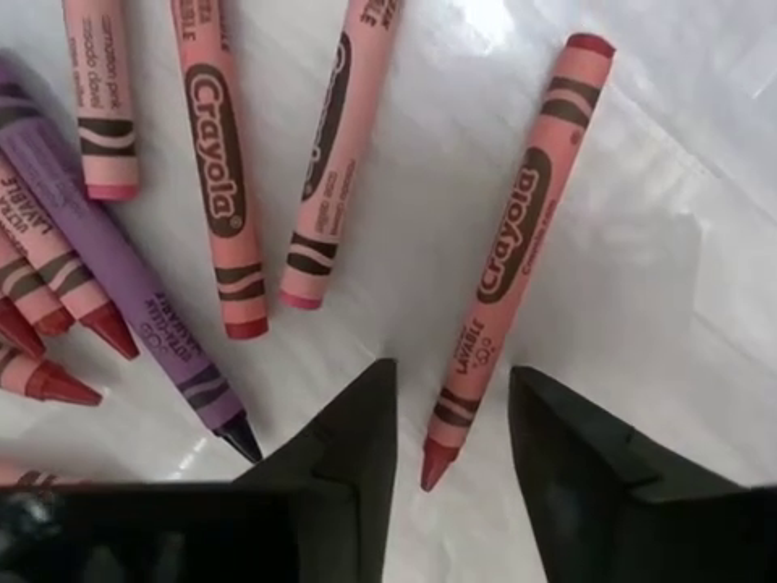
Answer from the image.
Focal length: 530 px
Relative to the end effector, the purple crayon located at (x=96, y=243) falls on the left.
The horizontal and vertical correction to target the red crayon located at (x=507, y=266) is 8mm to the right and 27mm up.
